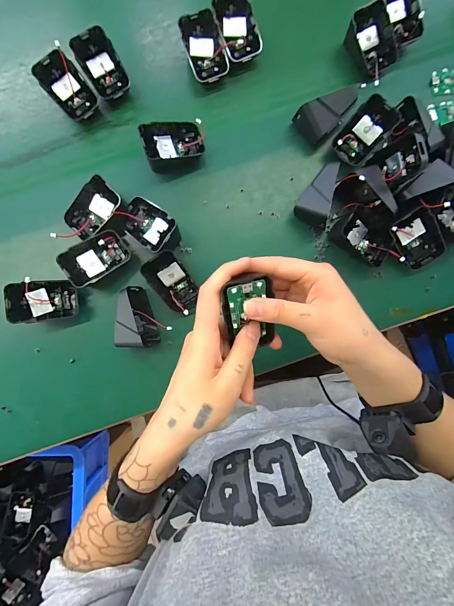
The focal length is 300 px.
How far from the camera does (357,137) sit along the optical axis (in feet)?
1.171

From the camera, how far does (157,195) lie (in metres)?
0.366

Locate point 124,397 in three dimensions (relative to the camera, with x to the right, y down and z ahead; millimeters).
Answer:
(-130, 119, 381)

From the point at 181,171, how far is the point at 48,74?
0.184 m

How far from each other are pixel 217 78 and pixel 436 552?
0.481 m

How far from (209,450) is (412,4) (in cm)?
59.7

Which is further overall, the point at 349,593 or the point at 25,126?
the point at 25,126

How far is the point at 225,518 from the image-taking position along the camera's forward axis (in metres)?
0.227

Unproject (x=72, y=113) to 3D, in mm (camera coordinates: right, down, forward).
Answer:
(-188, -230, 367)

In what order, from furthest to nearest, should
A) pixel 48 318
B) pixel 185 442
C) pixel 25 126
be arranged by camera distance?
pixel 25 126 > pixel 48 318 > pixel 185 442

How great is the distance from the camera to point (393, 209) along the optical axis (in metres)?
0.331

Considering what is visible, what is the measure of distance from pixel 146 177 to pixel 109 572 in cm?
41.7

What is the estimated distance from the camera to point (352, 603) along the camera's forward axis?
15.9cm

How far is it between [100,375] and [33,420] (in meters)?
0.085

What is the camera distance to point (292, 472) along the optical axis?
25.3 cm

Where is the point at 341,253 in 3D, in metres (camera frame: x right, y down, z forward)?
(0.137, -0.060, 0.363)

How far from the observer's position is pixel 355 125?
0.355m

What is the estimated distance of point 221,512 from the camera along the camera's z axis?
0.230 meters

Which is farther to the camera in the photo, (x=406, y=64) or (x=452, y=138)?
(x=406, y=64)

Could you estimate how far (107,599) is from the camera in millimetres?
250

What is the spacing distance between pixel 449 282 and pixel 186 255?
32.1 centimetres

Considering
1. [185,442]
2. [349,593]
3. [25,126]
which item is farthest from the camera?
[25,126]

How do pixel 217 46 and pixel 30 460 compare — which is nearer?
pixel 217 46
